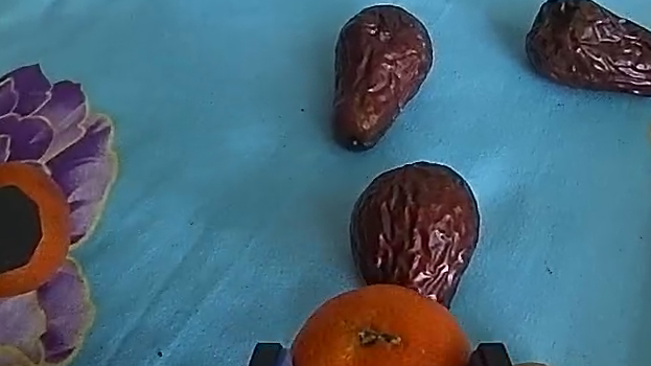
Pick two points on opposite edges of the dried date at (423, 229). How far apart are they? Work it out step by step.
Physical size: about 3.4 cm
Edges: (352, 209), (477, 245)
Size in the image = sqrt((477 - 352)^2 + (245 - 209)^2) = 130 px
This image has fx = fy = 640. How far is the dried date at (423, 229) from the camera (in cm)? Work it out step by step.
Distance from the camera = focal length * physical size / size in the image = 640 * 3.4 / 130 = 16.7 cm
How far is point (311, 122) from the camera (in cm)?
22.2
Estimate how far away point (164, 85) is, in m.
0.239
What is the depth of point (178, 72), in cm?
24.3
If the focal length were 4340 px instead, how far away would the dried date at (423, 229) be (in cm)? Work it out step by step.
Distance from the camera = focal length * physical size / size in the image = 4340 * 3.4 / 130 = 113.5 cm
